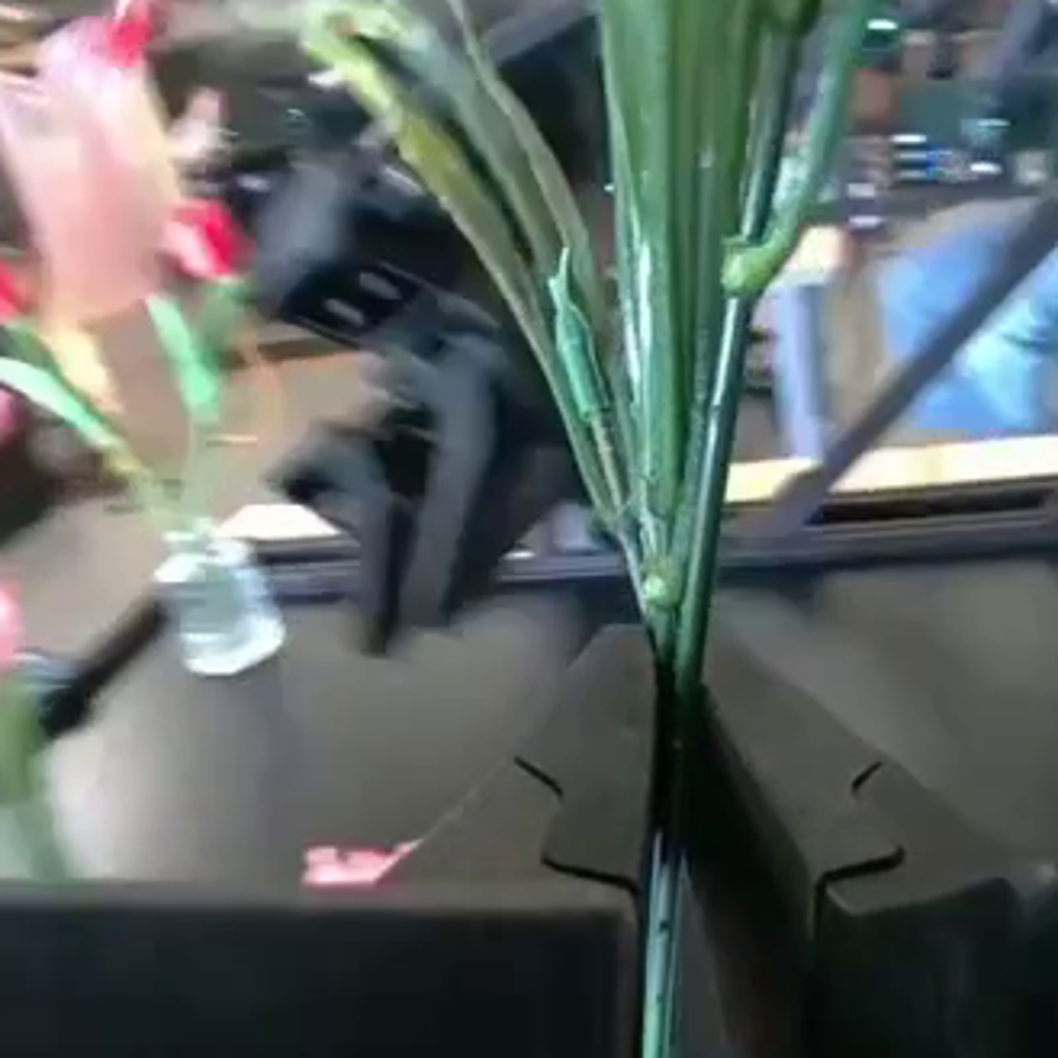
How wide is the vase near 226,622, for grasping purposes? 0.073 m
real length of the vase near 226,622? 0.110 m
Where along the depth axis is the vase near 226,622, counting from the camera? 0.772 m
